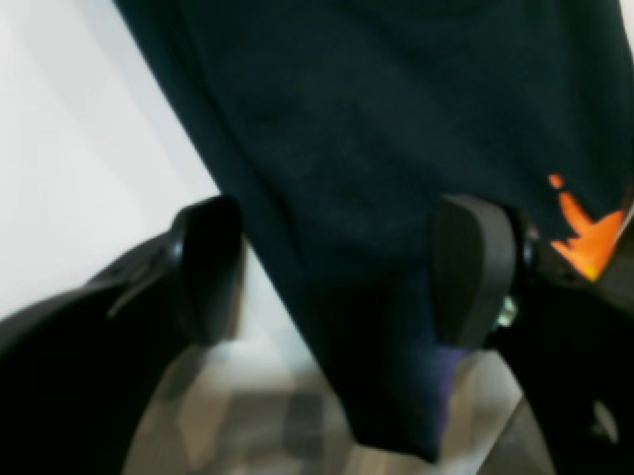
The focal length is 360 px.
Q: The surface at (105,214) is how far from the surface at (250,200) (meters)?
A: 0.042 m.
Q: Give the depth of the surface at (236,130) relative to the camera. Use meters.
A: 0.116 m.
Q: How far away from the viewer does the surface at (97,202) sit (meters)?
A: 0.108 m.
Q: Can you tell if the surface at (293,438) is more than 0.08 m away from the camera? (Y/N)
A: Y.
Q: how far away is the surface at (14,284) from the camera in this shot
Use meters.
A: 0.098 m.
